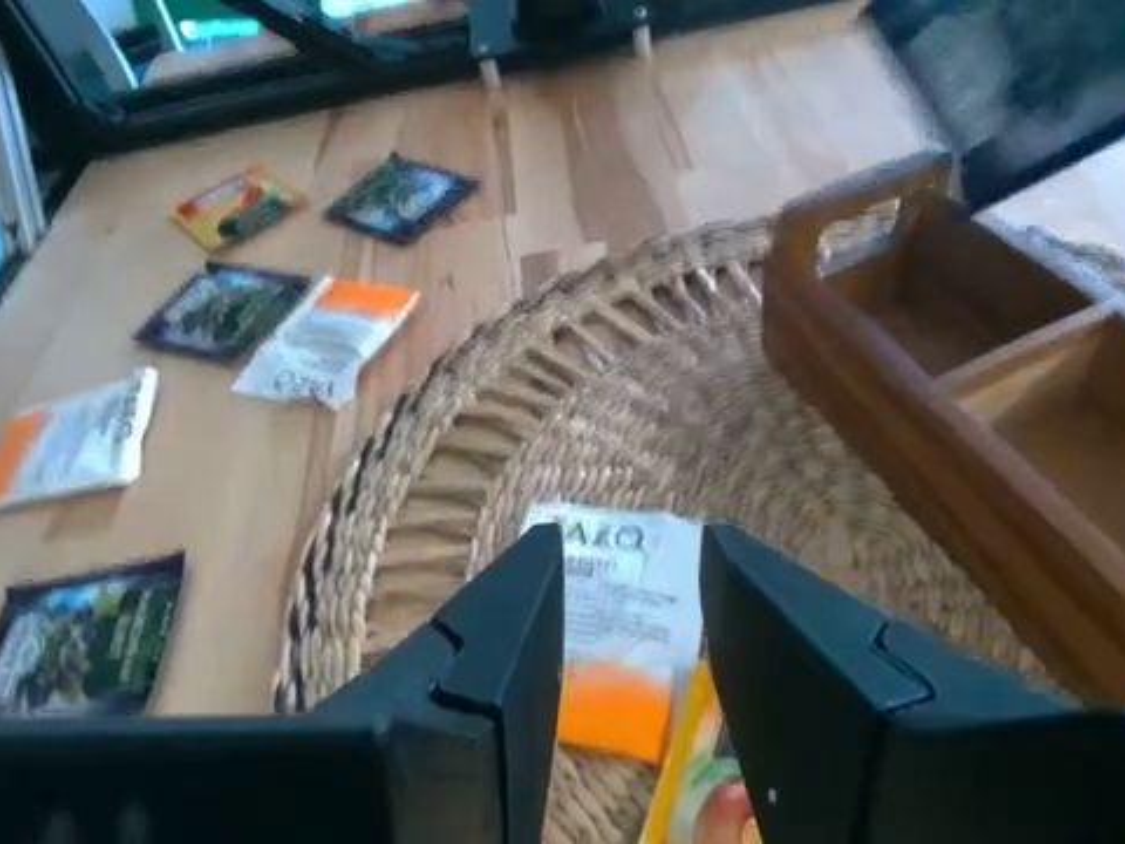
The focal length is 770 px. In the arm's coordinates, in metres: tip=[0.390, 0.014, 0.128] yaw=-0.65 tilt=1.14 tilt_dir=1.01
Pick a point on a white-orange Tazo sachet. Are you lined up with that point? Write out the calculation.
White-orange Tazo sachet: at (66, 453)
Going straight down, the gripper lands at: (711, 822)
Gap right in the picture ≈ -0.269 m
Gap up in the picture ≈ 0.167 m
Picture right, in the arm's axes = (cos(yaw), sin(yaw)) = (cos(-0.65), sin(-0.65)) = (0.796, -0.605)
Picture up, in the arm's axes = (-sin(yaw), cos(yaw)) = (0.605, 0.796)
Move = gap right × picture right + gap up × picture up = -0.269 × (0.796, -0.605) + 0.167 × (0.605, 0.796) = (-0.113, 0.296) m
Target = tip + move = (0.390, 0.014) + (-0.113, 0.296) = (0.277, 0.310) m
Distance to move = √((-0.113)² + 0.296²) = 0.317 m
Lined up (within 0.02 m)? 0.317 ≥ 0.02, so no
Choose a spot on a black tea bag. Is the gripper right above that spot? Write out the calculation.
Black tea bag: at (404, 198)
Going straight down, the gripper lands at: (711, 822)
Gap right in the picture ≈ -0.134 m
Gap up in the picture ≈ 0.342 m
Picture right, in the arm's axes = (cos(yaw), sin(yaw)) = (cos(-0.65), sin(-0.65)) = (0.796, -0.605)
Picture up, in the arm's axes = (-sin(yaw), cos(yaw)) = (0.605, 0.796)
Move = gap right × picture right + gap up × picture up = -0.134 × (0.796, -0.605) + 0.342 × (0.605, 0.796) = (0.100, 0.353) m
Target = tip + move = (0.390, 0.014) + (0.100, 0.353) = (0.490, 0.367) m
Distance to move = √(0.100² + 0.353²) = 0.367 m
Lined up (within 0.02 m)? 0.367 ≥ 0.02, so no
